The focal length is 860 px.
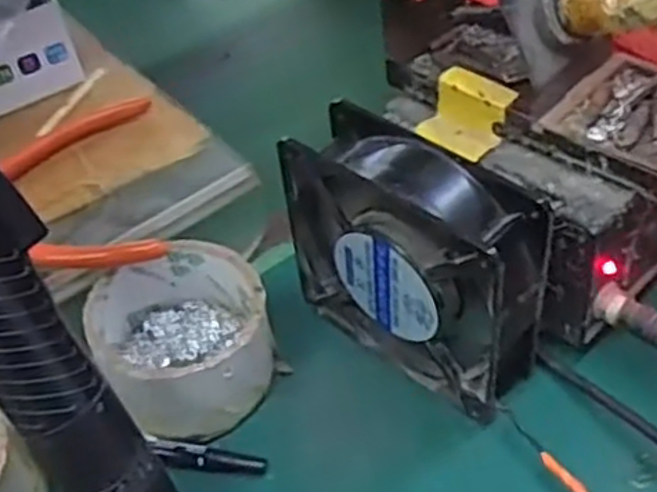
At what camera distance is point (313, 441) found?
0.407 meters

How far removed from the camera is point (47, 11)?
0.497 meters

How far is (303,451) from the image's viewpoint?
405 mm

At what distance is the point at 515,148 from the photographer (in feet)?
1.313

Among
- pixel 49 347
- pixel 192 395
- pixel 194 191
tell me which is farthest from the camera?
pixel 194 191

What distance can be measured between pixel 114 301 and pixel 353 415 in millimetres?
133

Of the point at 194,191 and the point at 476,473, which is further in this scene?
the point at 194,191

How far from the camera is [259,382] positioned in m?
0.413

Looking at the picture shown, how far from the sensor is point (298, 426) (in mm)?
413

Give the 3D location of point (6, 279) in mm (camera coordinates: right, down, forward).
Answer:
(-107, 11, 294)

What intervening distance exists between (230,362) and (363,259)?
7.5 cm

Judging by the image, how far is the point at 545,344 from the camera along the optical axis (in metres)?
0.427

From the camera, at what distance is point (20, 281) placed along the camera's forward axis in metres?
0.298

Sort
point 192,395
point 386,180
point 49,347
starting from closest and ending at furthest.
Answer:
1. point 49,347
2. point 386,180
3. point 192,395

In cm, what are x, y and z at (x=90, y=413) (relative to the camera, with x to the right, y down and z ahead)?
(-8.5, 6.0, 31.4)

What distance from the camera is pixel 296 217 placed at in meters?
0.423

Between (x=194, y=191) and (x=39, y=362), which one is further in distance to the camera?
(x=194, y=191)

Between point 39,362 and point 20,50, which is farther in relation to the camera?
point 20,50

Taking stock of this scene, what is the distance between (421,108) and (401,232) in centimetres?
9.2

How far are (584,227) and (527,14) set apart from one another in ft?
0.317

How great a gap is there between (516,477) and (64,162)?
28.5cm

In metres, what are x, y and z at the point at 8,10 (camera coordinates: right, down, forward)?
(-0.176, -0.130, 0.486)

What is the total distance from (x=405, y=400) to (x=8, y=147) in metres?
0.255
